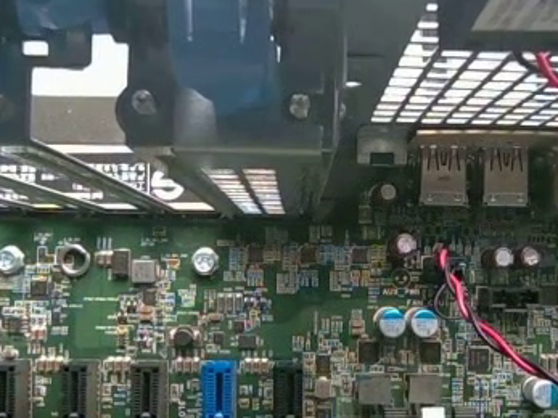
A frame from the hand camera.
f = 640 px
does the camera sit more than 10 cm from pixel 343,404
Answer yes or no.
Yes
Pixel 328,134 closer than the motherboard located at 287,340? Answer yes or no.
Yes
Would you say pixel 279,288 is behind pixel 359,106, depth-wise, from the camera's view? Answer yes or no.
Yes
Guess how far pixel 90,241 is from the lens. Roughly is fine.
Approximately 20 cm
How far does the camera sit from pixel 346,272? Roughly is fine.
Approximately 19 cm
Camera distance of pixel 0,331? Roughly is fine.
Approximately 19 cm
